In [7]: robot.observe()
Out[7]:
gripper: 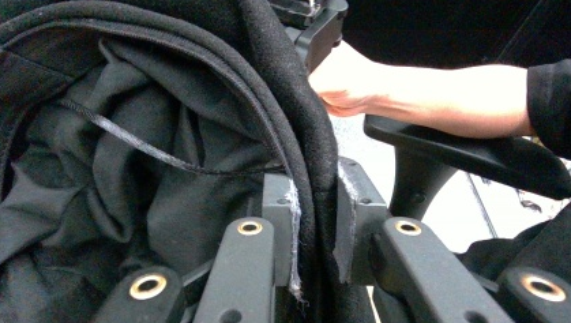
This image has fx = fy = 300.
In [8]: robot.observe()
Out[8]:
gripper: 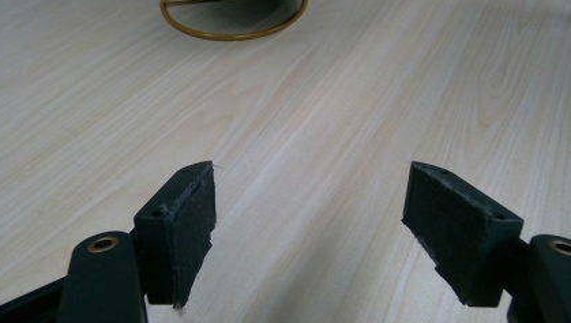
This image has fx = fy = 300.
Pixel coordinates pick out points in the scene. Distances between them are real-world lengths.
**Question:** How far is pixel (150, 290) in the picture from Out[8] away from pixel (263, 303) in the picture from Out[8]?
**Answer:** 0.098 metres

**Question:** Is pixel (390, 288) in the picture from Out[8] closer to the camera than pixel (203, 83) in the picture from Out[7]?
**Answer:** No

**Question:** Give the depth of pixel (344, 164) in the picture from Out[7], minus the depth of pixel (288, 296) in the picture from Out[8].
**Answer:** -0.056 metres

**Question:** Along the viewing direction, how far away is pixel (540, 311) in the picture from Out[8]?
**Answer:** 0.057 metres

